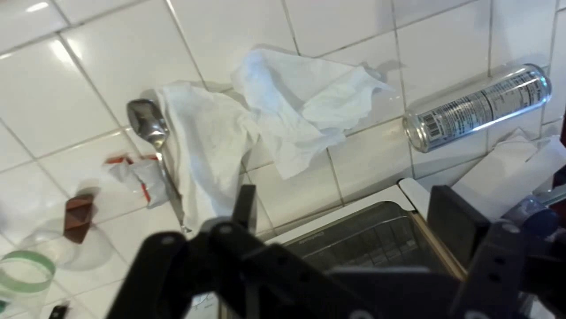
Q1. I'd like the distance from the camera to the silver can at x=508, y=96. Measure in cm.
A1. 37.5 centimeters from the camera.

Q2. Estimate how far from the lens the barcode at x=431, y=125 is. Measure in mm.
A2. 378 millimeters, roughly.

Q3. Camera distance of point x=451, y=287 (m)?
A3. 0.089 meters from the camera.

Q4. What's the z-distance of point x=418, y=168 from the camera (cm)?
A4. Roughly 47.4 centimeters from the viewpoint.

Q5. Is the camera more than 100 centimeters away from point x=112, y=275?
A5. No

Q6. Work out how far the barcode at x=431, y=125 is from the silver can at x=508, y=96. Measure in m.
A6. I'd say 0.094 meters.

